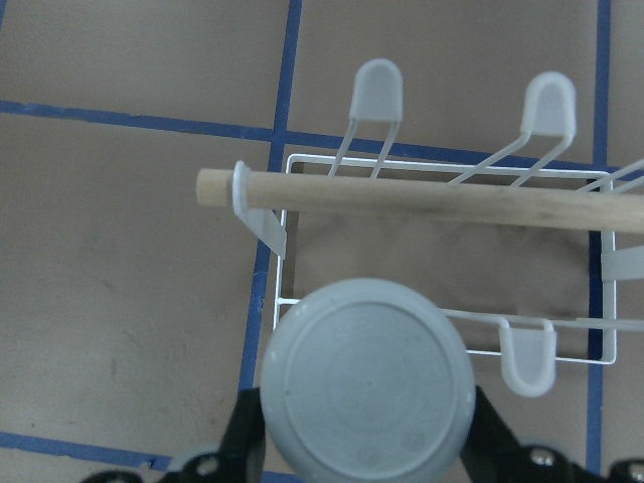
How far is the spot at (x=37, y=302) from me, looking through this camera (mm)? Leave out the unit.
334
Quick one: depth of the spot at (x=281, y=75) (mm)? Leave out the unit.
354
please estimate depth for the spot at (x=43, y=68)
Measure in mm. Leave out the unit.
360
